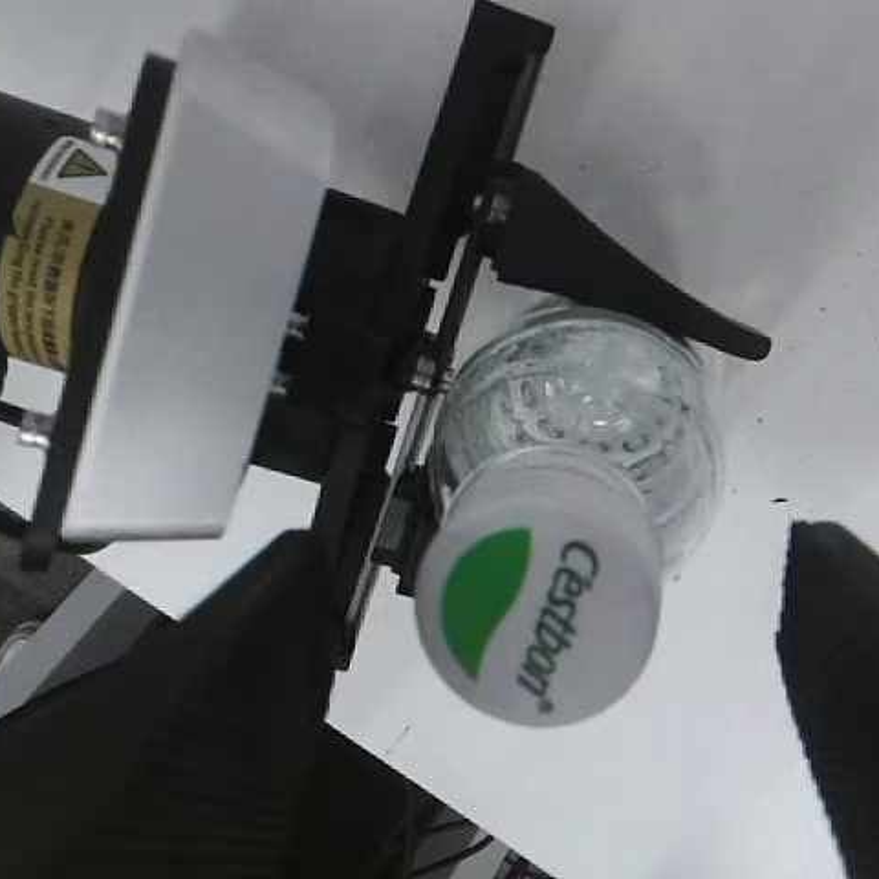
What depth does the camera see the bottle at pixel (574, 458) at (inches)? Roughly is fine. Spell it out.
five inches
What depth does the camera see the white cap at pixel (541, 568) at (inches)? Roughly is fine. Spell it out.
four inches
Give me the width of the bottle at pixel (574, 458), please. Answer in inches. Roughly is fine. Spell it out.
two inches
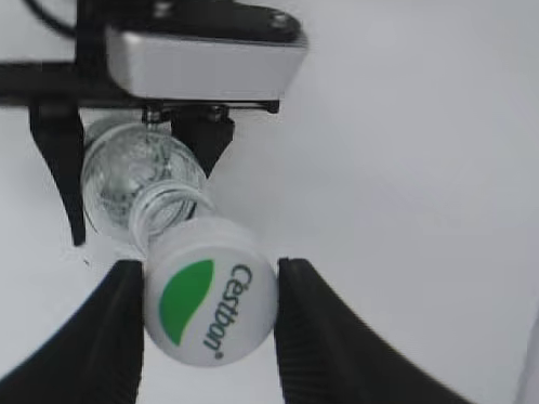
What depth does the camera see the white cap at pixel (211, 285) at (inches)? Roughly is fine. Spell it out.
four inches
